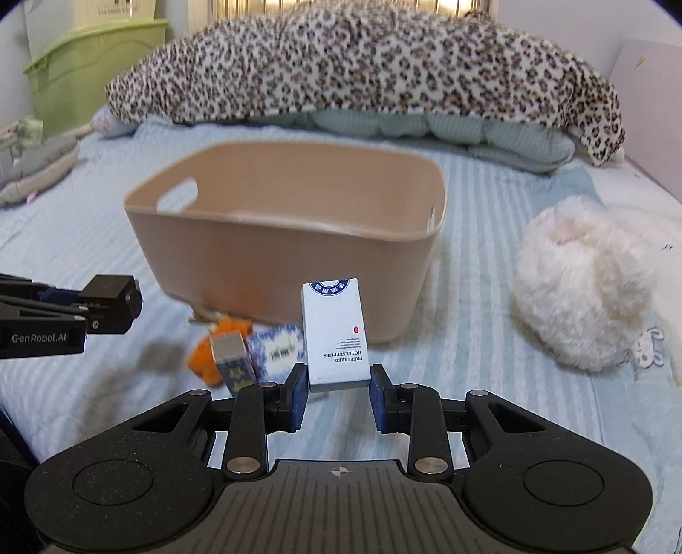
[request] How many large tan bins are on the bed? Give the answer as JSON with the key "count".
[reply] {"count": 1}
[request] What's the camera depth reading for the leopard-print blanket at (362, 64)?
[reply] Looks like 22.7 inches.
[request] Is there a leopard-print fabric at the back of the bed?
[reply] Yes, there is.
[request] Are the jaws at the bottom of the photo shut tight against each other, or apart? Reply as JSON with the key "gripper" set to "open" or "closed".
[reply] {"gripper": "open"}
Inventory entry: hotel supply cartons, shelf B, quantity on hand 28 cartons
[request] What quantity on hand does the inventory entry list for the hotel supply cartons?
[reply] 28 cartons
